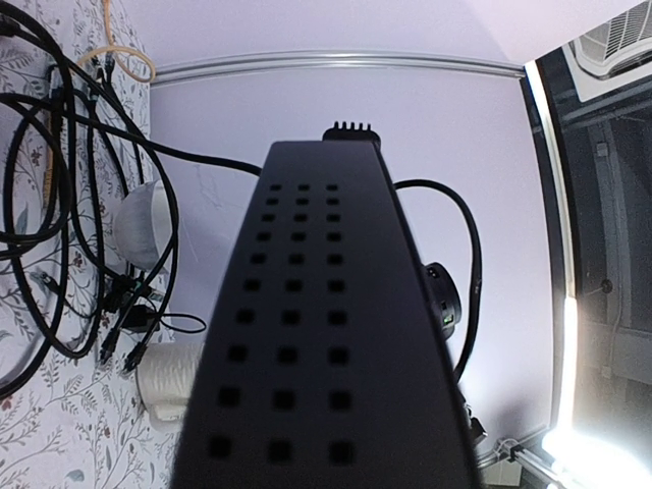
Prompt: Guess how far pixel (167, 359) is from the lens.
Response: Maybe 375 millimetres.

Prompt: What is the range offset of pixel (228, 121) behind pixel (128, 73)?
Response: That's about 220 millimetres.

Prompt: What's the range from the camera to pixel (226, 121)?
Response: About 662 millimetres from the camera.

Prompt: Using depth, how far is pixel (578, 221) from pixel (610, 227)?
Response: 257 millimetres or so.

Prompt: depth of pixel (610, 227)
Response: 1763 millimetres, roughly.

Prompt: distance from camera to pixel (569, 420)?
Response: I'd estimate 1725 millimetres.

